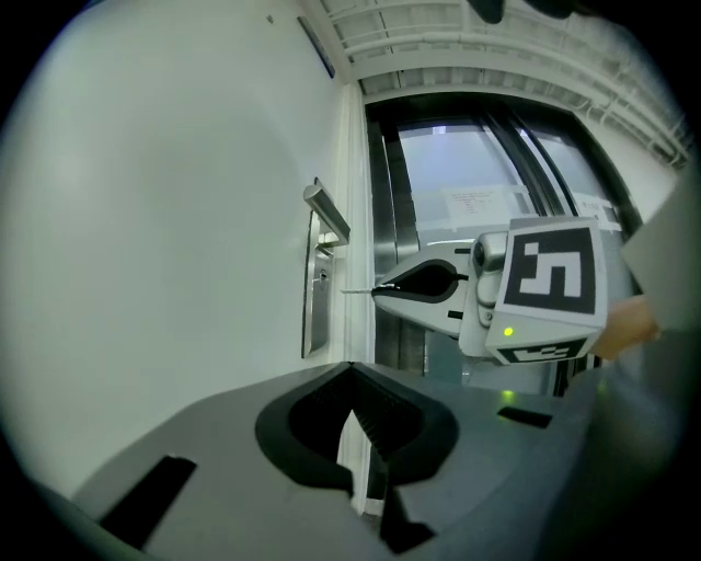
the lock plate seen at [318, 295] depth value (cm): 27
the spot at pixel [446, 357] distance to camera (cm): 59
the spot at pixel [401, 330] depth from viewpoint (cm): 66
